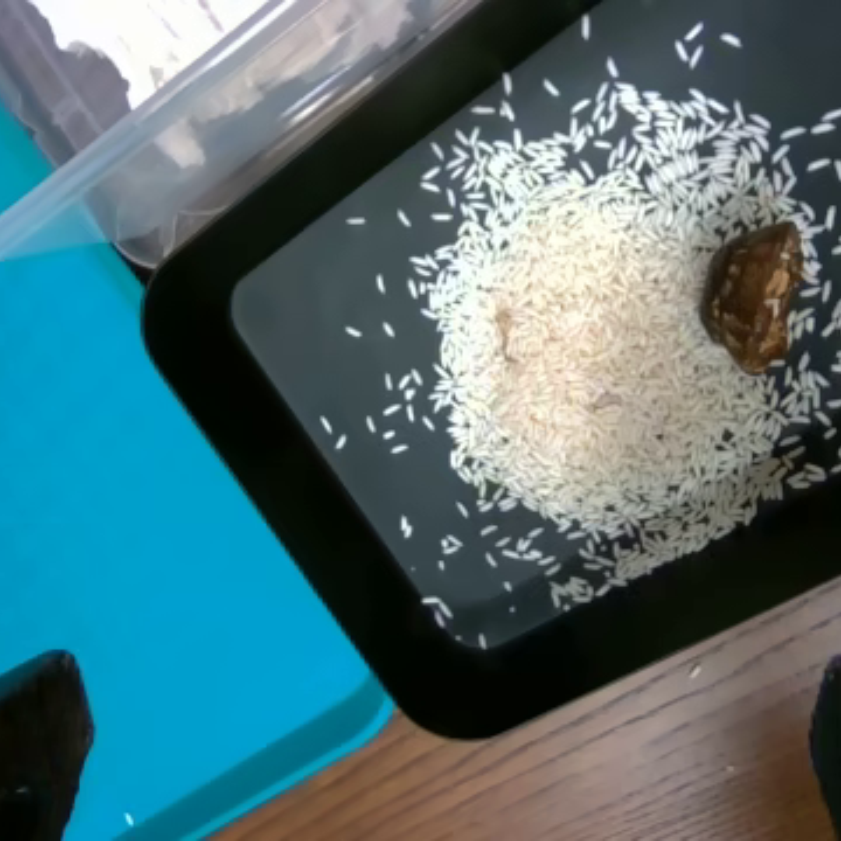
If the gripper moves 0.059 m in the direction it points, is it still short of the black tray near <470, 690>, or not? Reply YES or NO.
YES

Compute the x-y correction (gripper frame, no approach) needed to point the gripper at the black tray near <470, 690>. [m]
You'd move 0.008 m to the right and 0.133 m down.

